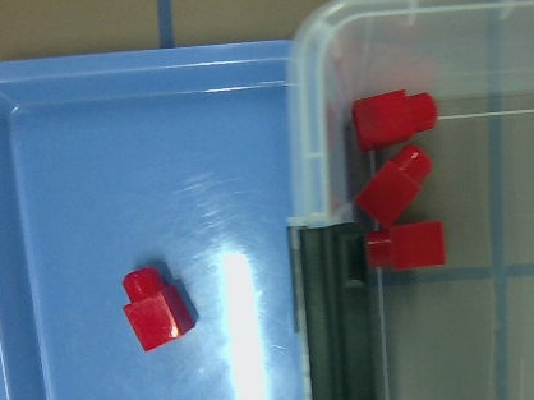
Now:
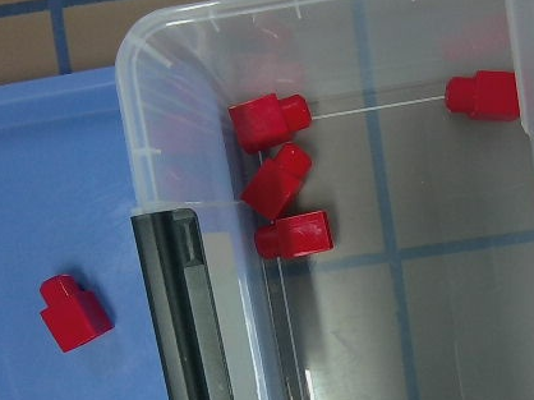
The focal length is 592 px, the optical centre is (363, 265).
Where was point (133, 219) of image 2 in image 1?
[298, 230]
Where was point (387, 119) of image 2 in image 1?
[510, 126]
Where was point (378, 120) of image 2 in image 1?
[500, 126]
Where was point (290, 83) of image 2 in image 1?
[423, 81]
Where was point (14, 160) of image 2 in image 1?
[100, 135]
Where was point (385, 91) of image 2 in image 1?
[510, 97]
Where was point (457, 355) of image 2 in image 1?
out of view
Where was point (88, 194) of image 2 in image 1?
[179, 180]
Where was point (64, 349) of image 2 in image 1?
[145, 348]
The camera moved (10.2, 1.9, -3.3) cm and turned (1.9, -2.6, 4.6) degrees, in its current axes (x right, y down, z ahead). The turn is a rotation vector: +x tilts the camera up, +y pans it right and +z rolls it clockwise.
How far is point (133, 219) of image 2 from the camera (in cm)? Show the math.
In image 1: (298, 230)
Lens distortion: small
Corrected for the turn = (298, 230) rotated by (-1.9, 2.6, -4.6) degrees = (323, 254)
Disparity in x = 323 - 133 = 190 px
Pixels from centre = 323 - 363 = -40 px
Depth = (focal length * move right - pixels from centre * move ahead) / disparity = (592 * 10.2 - (-40) * (-3.3)) / 190 = (6038.4 - 132) / 190 = 5906.4 / 190 = 31.1 cm
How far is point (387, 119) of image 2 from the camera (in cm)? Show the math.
In image 1: (510, 126)
Lens distortion: small
Corrected for the turn = (510, 126) rotated by (-1.9, 2.6, -4.6) degrees = (527, 133)
Disparity in x = 527 - 387 = 140 px
Pixels from centre = 527 - 363 = 164 px
Depth = (focal length * move right - pixels from centre * move ahead) / disparity = (592 * 10.2 - 164 * (-3.3)) / 140 = (6038.4 - (-541.2)) / 140 = 6579.6 / 140 = 47.0 cm
